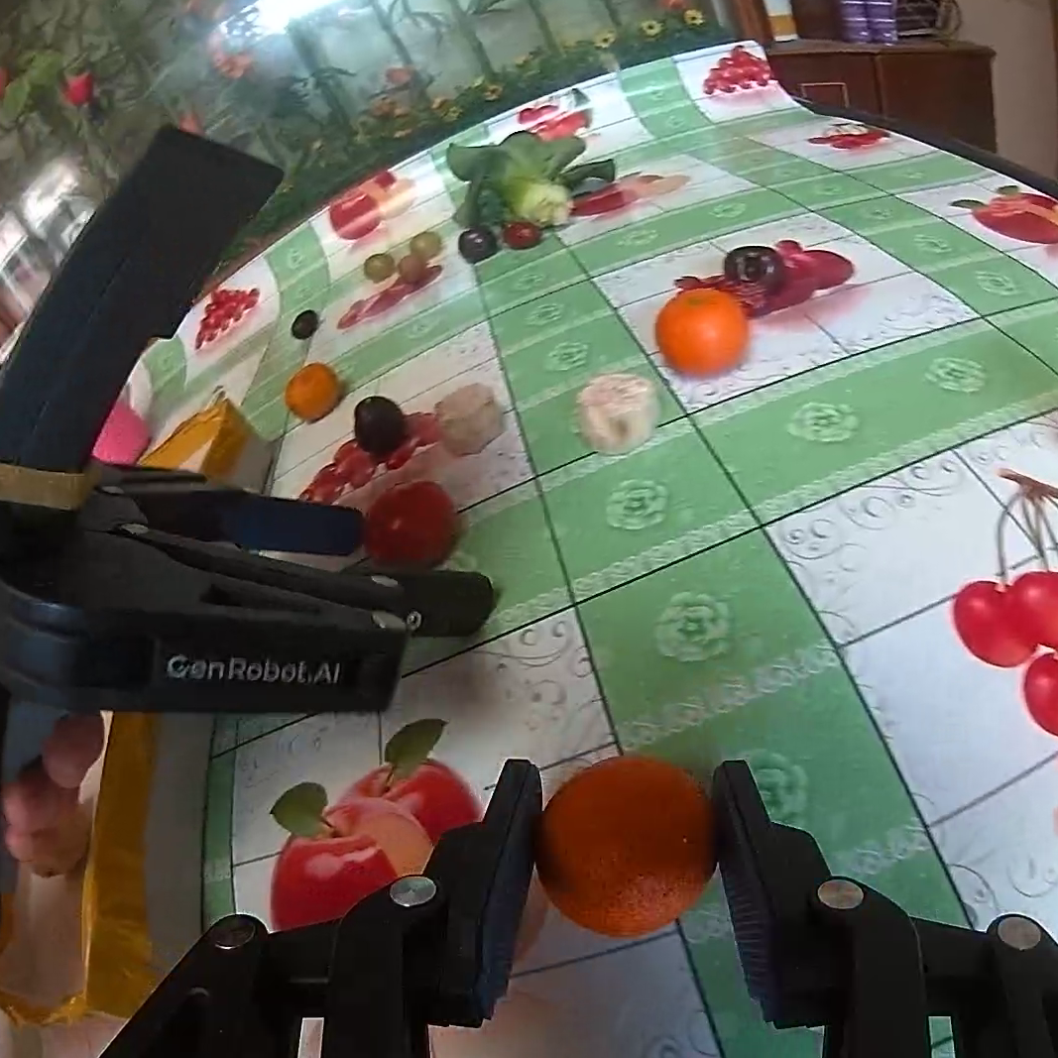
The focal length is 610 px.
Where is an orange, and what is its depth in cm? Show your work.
Location: (627, 846)
Edge pixels: (538, 846), (713, 846)
Span in pixels = 713 − 538 = 175 px
Physical span ≈ 3.1 cm
Depth = focal length × physical span / span in pixels = 610 × 3.1 / 175 = 10.8 cm
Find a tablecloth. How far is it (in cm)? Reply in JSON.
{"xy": [823, 593], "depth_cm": 15.3}
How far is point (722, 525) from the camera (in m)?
0.175
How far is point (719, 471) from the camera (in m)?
0.188
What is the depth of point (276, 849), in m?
0.158
